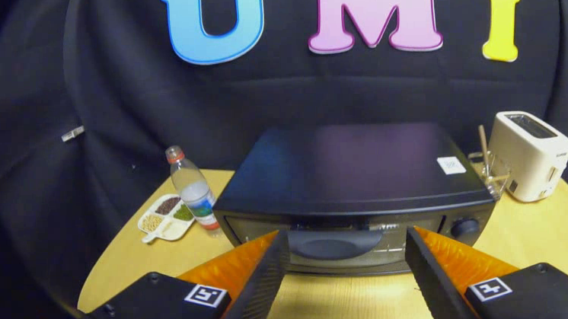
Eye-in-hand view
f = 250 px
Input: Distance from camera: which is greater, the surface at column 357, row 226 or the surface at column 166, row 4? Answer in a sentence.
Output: Out of the surface at column 357, row 226 and the surface at column 166, row 4, the one further from the camera is the surface at column 166, row 4.
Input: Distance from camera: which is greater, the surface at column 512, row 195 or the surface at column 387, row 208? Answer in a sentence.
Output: Out of the surface at column 512, row 195 and the surface at column 387, row 208, the one further from the camera is the surface at column 512, row 195.
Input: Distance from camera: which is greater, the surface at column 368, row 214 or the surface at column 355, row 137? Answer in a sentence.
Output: Out of the surface at column 368, row 214 and the surface at column 355, row 137, the one further from the camera is the surface at column 355, row 137.
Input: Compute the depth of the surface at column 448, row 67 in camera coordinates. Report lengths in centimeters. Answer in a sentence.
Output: The image puts the surface at column 448, row 67 at a depth of 47.8 cm.
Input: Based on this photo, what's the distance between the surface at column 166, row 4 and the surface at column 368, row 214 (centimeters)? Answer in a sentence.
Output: The vector from the surface at column 166, row 4 to the surface at column 368, row 214 has a length of 75.6 cm.
